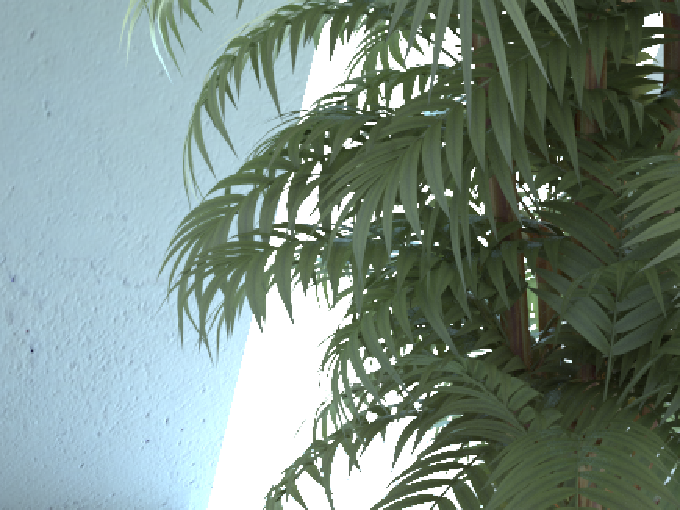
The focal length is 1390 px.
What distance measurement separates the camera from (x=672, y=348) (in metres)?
1.21

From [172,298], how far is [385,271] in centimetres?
118

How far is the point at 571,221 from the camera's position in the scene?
4.27ft

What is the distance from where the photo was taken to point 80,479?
3029 millimetres

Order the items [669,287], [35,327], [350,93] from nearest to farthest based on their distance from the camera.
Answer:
[669,287], [350,93], [35,327]

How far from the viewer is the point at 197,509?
3.24 meters

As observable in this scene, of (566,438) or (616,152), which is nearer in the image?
(566,438)

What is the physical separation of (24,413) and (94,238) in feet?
1.66

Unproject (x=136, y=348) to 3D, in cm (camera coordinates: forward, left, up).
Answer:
(277, 41, -19)

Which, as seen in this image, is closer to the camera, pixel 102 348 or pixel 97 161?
pixel 97 161

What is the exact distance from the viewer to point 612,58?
1.34 m

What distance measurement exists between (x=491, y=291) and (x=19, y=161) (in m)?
1.27

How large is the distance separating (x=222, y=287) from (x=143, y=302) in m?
1.46

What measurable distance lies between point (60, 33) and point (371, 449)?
188cm

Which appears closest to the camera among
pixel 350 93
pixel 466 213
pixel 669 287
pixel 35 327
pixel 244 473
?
pixel 466 213

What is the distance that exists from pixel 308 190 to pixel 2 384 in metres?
1.69

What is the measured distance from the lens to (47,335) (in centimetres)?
267

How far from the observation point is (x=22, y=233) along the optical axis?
8.06 ft

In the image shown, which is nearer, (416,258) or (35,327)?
(416,258)

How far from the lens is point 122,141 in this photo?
2.37 meters

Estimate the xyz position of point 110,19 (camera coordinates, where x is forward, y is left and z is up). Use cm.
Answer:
(218, 37, 38)

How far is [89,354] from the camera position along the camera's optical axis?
8.99 feet

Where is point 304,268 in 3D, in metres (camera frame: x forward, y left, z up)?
(1.18, 0.03, -0.01)
